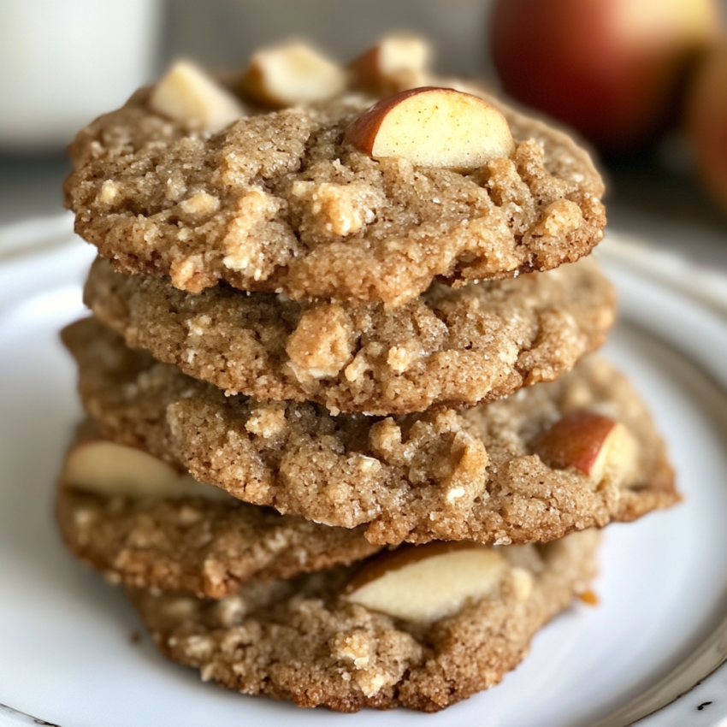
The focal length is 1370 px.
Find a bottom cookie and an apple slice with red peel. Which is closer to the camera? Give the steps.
Bottom cookie: pixel (371, 640), depth ≈ 18.9 cm
Apple slice with red peel: pixel (127, 473), depth ≈ 21.1 cm
Comparison: 18.9 < 21.1
Closer: bottom cookie
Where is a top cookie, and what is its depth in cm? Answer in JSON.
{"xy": [326, 204], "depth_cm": 17.2}
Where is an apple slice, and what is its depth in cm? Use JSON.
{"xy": [433, 130], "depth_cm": 18.1}
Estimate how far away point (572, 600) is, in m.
0.21
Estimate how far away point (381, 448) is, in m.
0.18
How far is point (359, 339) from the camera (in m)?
0.18
